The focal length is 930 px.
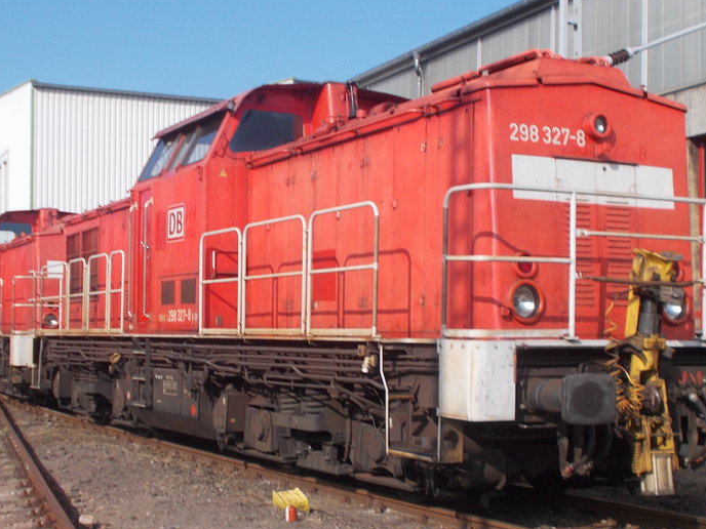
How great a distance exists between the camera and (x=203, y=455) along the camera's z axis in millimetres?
10076

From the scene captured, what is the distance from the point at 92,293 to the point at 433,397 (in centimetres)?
735

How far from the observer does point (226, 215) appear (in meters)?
9.14

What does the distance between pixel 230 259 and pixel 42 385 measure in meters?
6.47

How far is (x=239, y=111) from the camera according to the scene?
9.23 m

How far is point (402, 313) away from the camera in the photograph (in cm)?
699

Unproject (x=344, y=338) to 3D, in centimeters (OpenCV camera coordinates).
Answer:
(-6, 54, 673)

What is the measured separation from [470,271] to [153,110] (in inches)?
1253

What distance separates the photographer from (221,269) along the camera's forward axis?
915cm

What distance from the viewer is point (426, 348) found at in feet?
19.9

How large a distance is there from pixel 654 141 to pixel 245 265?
370 cm

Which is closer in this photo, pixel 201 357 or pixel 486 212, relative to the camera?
pixel 486 212

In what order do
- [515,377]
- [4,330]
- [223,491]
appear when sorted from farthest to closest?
[4,330]
[223,491]
[515,377]

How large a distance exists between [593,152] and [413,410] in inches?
88.3

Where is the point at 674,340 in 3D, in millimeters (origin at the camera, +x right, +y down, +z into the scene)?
(2252, 539, 6569)

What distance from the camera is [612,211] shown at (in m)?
6.71

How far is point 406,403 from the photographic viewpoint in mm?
6337

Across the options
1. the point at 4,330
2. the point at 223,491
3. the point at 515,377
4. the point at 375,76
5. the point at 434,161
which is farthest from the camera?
the point at 375,76

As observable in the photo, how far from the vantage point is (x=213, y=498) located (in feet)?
26.0

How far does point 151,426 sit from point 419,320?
223 inches

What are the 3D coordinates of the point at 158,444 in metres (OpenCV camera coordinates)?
(-2.37, 2.19, 11.17)
